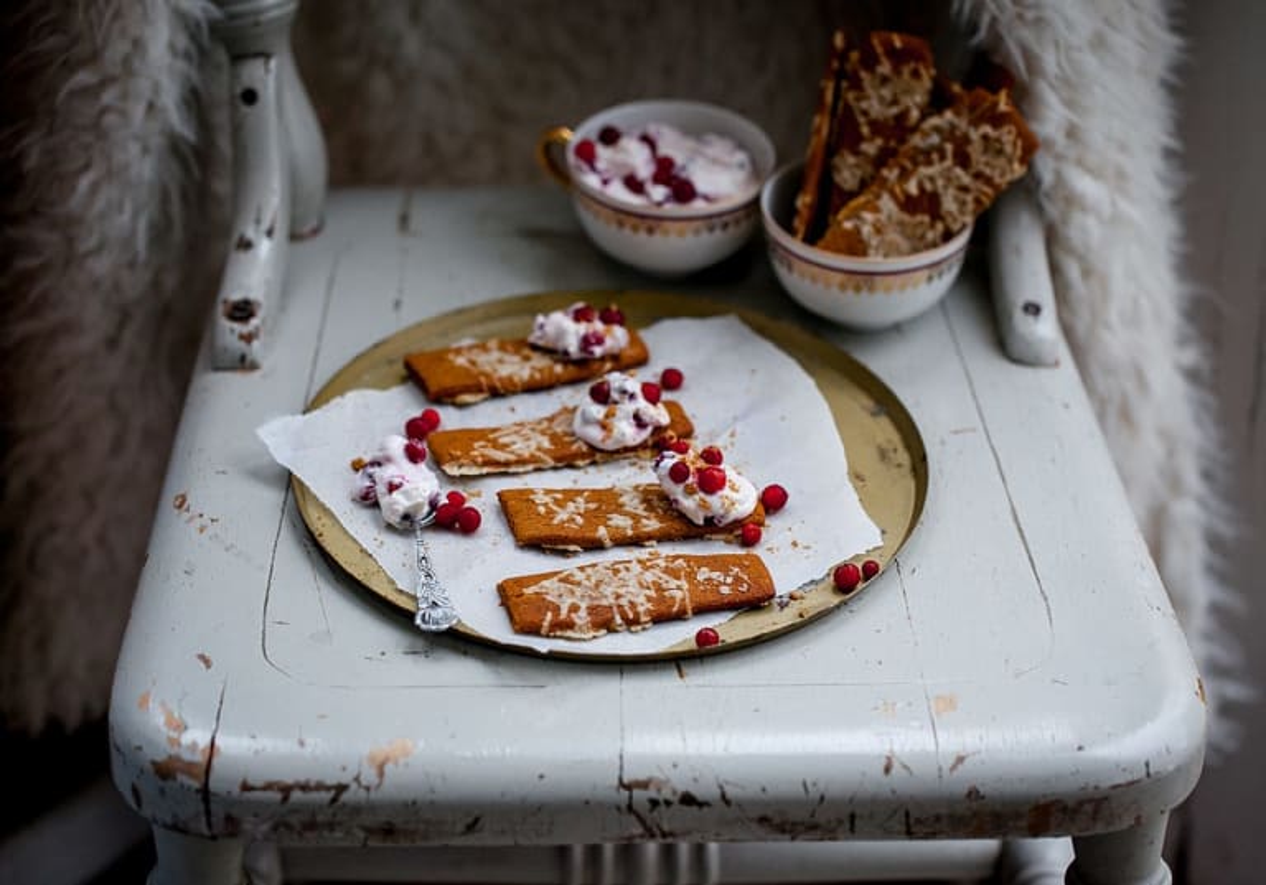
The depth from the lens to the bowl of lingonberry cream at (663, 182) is 1112 millimeters.
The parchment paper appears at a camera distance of 1038 millimeters.
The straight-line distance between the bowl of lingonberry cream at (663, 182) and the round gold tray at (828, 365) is 130 millimeters.
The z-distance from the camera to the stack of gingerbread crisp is 1065 millimeters.
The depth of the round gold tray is 1070 millimeters.
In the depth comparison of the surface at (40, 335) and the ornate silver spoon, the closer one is the ornate silver spoon.
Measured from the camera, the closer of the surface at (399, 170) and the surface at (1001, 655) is the surface at (1001, 655).
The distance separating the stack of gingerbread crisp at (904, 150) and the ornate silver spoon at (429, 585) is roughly 324 millimeters.
